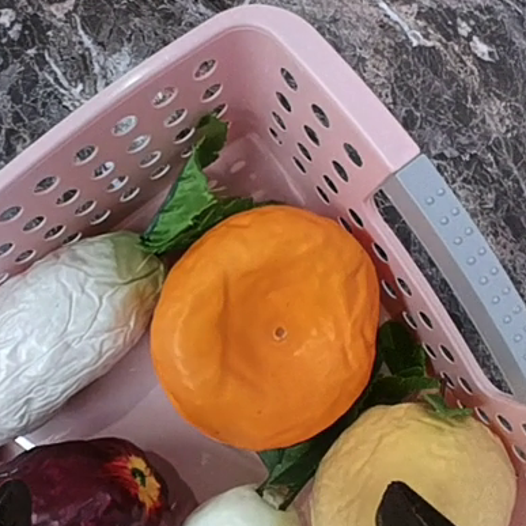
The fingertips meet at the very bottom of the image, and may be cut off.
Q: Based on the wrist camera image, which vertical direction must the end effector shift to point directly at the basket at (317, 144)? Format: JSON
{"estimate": "up"}
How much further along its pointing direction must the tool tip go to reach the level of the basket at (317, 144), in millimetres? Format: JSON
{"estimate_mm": 86}
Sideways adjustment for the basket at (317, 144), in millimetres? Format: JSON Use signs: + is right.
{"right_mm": 36}
